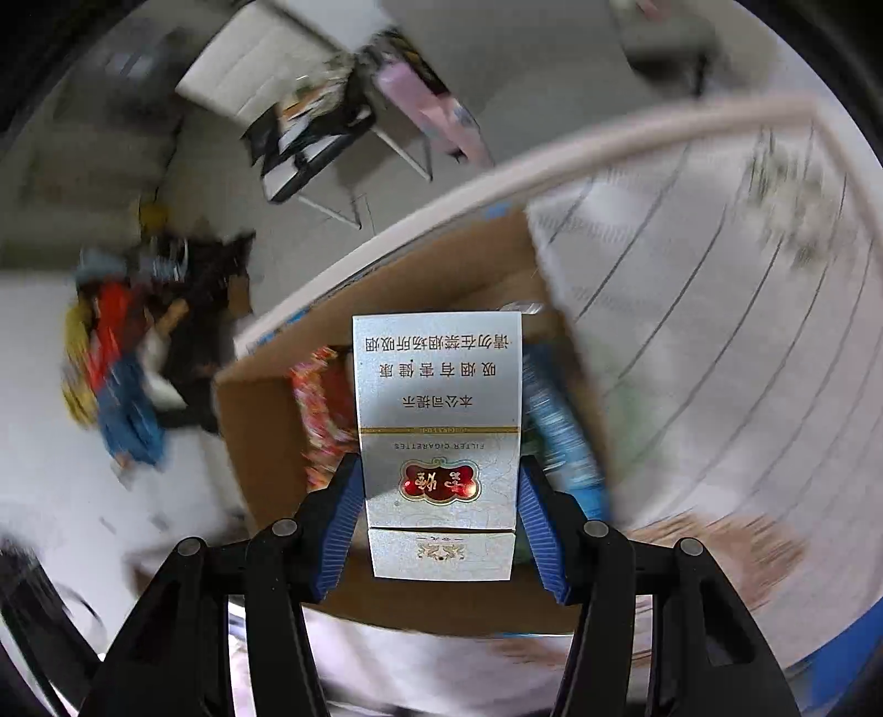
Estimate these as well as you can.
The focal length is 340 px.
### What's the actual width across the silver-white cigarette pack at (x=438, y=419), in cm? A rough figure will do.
about 5 centimetres

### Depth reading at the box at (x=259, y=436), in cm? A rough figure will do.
about 33 centimetres

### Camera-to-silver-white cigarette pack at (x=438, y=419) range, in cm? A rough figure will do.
about 10 centimetres

